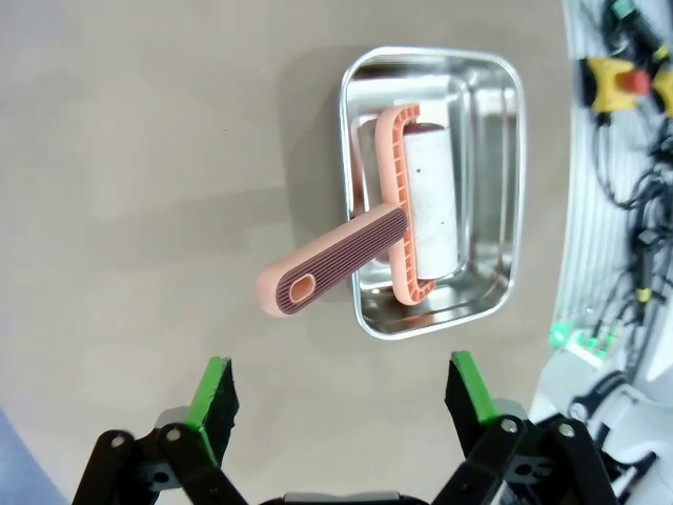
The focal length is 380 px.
Between the spot at column 194, row 207 and the spot at column 530, row 396, the lens is nearest to the spot at column 194, row 207.
Between the spot at column 13, row 343 and the roller handle seen at column 331, row 271, the lens is nearest to the roller handle seen at column 331, row 271.
Between the spot at column 481, row 150 and the spot at column 636, row 334, the lens is nearest to the spot at column 481, row 150.
Measured in 3D, the distance from the roller handle seen at column 331, row 271 to the spot at column 194, row 207 is 5 inches.
As far as I can tell, the spot at column 489, row 178 is 11 inches from the camera.
The direct distance between the spot at column 13, row 343 and the spot at column 489, row 178 works out to 16 inches.
The spot at column 343, row 60 appears at a camera distance of 9 inches.
Measured in 3D, the distance from the spot at column 636, row 334 to the spot at column 343, row 60 is 34 inches.
